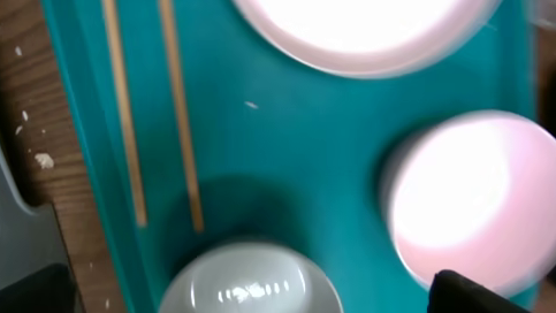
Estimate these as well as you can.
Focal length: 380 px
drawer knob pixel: no drawer knob in this image
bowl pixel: x=251, y=307
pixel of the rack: can't see any rack
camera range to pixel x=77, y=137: 9.8 inches
